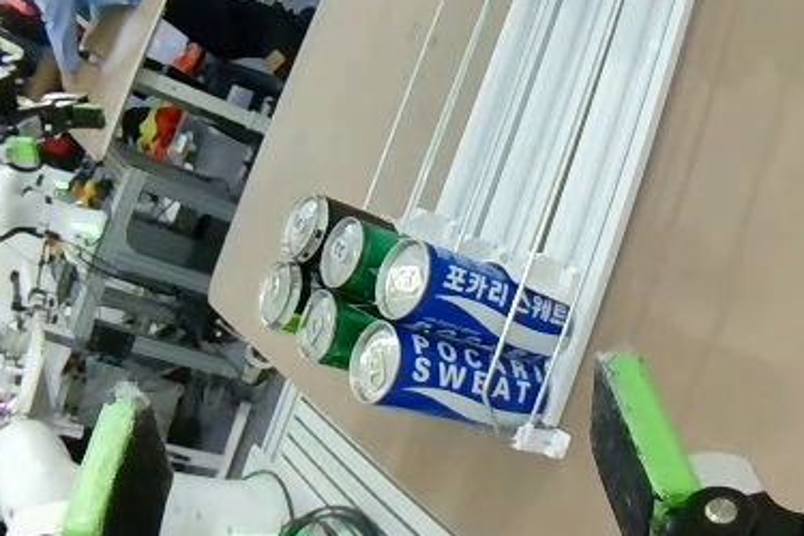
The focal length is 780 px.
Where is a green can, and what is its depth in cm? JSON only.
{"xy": [333, 324], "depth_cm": 52.4}
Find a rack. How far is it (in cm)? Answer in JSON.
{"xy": [539, 151], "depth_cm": 62.2}
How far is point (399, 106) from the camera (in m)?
0.839
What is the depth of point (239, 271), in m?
1.045
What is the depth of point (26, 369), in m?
2.278
